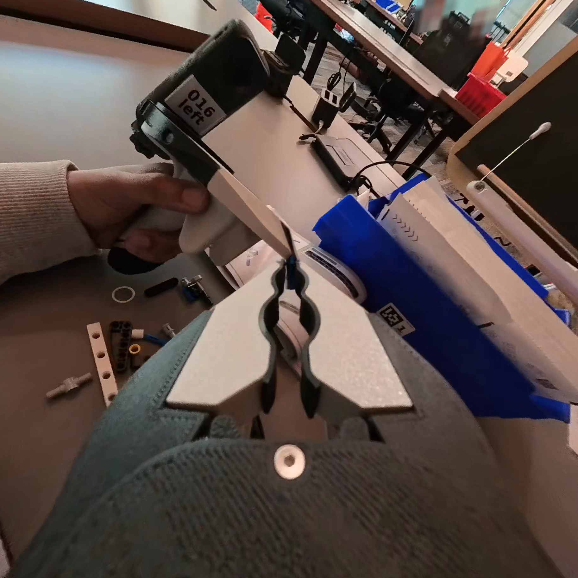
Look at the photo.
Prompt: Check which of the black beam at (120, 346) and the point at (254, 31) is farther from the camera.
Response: the point at (254, 31)

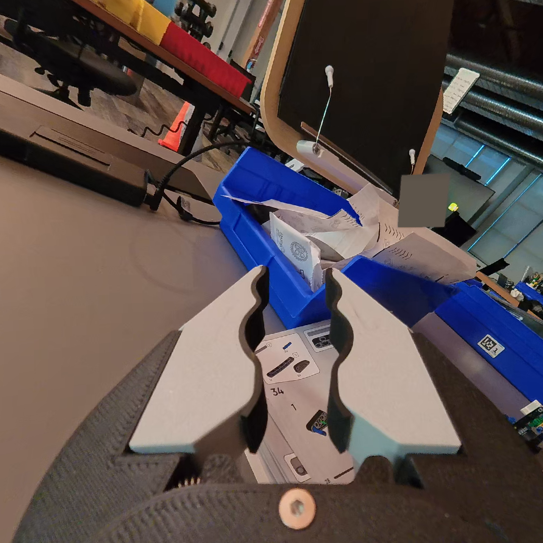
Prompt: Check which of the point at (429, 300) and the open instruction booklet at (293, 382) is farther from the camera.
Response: the point at (429, 300)

